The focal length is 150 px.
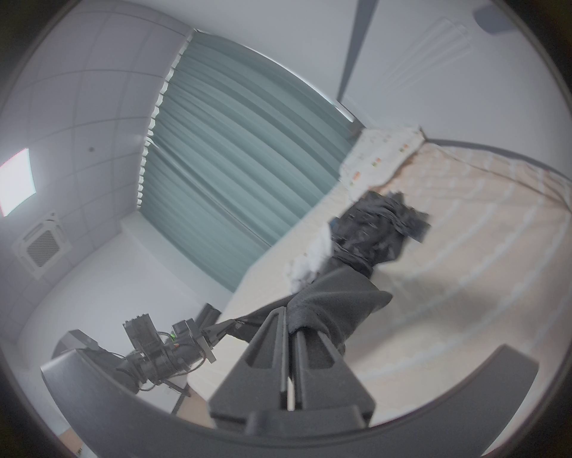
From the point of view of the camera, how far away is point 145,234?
95.17 inches

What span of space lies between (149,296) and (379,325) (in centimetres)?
344.7

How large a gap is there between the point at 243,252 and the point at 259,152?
1.449m

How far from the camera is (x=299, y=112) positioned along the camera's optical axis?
1283 millimetres

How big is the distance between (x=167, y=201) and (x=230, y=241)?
131.1 centimetres

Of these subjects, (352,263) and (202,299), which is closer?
(352,263)

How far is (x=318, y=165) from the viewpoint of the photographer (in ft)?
4.912

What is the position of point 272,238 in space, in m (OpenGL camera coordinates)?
(-0.171, -0.133, -2.066)

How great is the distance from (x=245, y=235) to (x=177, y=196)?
1263mm

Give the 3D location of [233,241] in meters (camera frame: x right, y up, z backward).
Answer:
(-0.780, -0.180, -2.246)

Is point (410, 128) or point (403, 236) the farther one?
point (410, 128)

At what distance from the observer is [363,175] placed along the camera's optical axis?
23.99 inches

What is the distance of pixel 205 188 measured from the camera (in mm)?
1908

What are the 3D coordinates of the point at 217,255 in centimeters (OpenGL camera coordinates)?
(-116.4, -45.6, -250.3)

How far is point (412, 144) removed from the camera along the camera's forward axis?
444mm

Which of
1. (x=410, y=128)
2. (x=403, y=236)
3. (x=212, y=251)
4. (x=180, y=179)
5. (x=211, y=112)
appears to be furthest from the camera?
(x=212, y=251)

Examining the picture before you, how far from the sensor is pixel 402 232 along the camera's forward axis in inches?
12.62

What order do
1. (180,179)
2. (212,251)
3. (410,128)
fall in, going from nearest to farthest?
1. (410,128)
2. (180,179)
3. (212,251)

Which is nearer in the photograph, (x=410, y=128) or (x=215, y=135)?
(x=410, y=128)

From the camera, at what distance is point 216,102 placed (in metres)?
1.335

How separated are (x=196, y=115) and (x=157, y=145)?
0.898 m

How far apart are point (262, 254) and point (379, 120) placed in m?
2.049

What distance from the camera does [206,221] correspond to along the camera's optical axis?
7.163 ft
